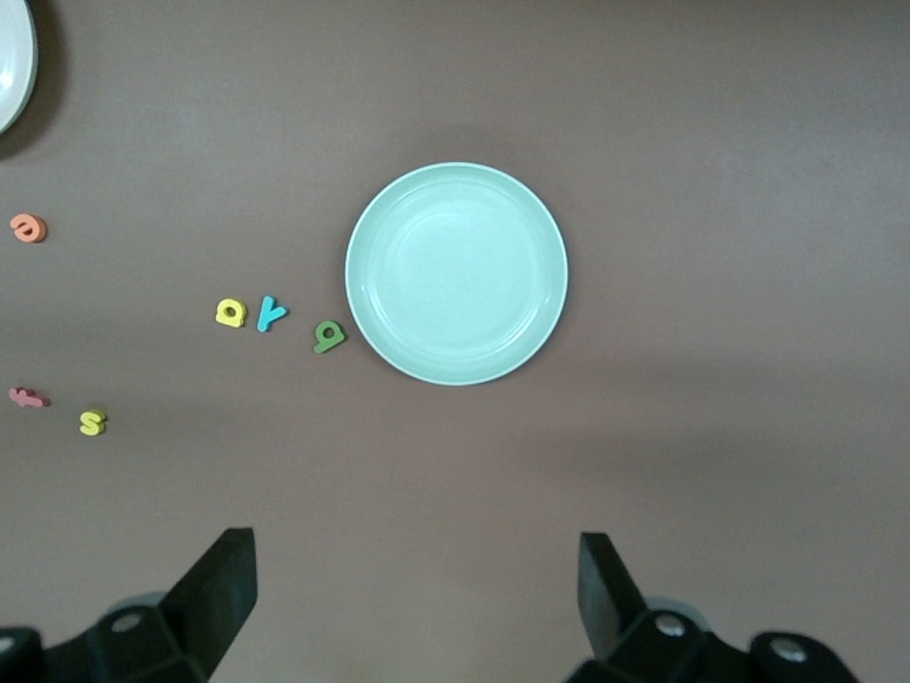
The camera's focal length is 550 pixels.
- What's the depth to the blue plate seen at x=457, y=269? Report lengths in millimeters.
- 510 mm
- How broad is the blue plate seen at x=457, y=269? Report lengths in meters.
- 0.197 m
